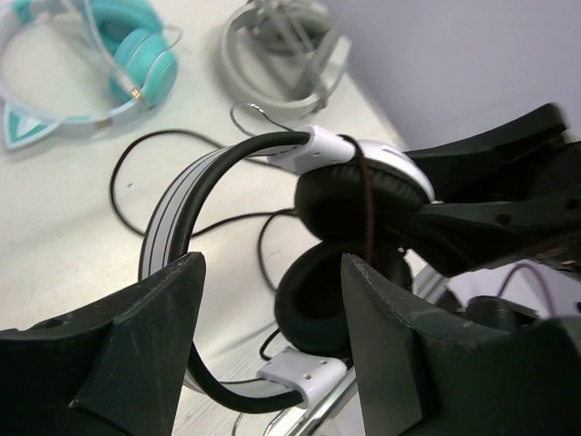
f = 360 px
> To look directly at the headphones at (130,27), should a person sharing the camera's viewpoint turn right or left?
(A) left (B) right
A
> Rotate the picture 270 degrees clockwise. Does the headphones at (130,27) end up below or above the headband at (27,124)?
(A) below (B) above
B
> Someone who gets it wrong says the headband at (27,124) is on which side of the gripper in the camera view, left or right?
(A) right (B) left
A
